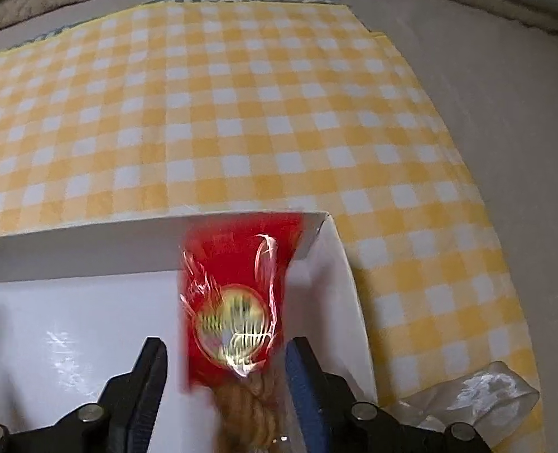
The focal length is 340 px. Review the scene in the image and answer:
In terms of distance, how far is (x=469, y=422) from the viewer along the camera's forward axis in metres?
0.154

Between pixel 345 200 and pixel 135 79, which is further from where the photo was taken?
pixel 135 79

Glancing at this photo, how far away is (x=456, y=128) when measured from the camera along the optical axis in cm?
31.9

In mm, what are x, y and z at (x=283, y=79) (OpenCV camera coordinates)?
(8, -136, 300)

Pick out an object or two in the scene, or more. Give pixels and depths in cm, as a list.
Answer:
- red packet (236, 332): 12.8 cm

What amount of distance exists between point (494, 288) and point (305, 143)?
7.11 inches

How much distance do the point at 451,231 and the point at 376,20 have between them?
0.353 m

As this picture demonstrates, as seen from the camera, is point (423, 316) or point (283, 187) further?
point (283, 187)

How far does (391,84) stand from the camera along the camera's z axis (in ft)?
1.044

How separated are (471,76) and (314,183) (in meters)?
0.329

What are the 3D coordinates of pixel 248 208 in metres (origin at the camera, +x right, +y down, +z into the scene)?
(-0.020, -0.012, 0.232)

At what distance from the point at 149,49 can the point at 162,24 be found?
0.169ft

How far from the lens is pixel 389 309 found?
205 mm

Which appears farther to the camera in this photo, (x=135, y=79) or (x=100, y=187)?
(x=135, y=79)

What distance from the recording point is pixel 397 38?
0.401 metres

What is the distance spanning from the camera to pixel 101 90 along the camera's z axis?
27.6 centimetres

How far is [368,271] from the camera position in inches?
8.54

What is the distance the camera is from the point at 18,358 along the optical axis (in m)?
0.154
